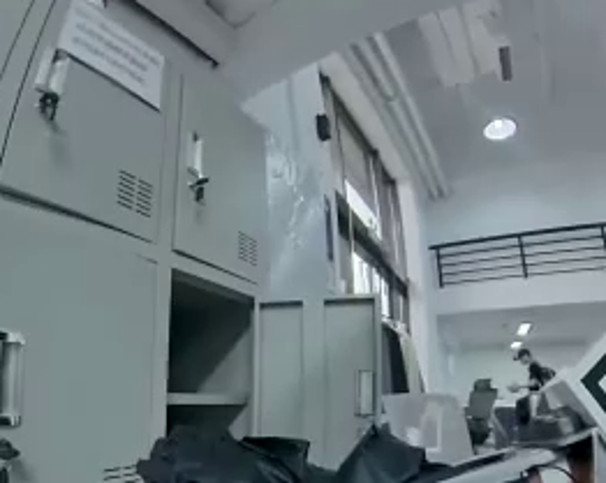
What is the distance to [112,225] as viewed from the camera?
0.479 metres

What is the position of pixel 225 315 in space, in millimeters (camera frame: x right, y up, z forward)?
(-185, -175, 835)

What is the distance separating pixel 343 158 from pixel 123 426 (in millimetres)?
4467

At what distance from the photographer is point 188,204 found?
0.647 metres

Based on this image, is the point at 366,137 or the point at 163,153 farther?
the point at 366,137

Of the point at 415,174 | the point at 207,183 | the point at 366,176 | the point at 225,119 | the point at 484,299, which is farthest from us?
the point at 415,174

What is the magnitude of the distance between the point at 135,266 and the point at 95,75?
33.6cm

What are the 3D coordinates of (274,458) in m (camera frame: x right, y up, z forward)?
(-0.013, -0.145, 0.207)

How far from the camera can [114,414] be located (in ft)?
1.237

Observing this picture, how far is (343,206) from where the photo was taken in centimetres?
383.6

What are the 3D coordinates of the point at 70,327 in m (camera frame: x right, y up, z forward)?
(-0.286, -0.090, 0.364)

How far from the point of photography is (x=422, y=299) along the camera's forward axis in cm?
580.6

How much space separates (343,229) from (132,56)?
126.87 inches

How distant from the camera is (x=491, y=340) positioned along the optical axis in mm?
5820

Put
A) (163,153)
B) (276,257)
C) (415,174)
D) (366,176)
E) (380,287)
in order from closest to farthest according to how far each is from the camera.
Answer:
(163,153)
(276,257)
(380,287)
(366,176)
(415,174)

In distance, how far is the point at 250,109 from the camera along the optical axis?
208.2 centimetres

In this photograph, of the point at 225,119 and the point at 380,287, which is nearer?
the point at 225,119

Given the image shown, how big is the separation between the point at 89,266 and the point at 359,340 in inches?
21.05

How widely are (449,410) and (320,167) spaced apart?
1.856 metres

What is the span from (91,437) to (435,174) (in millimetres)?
7261

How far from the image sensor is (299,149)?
254.0 cm

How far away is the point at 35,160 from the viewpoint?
39.4 centimetres

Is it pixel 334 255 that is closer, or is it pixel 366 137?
pixel 334 255
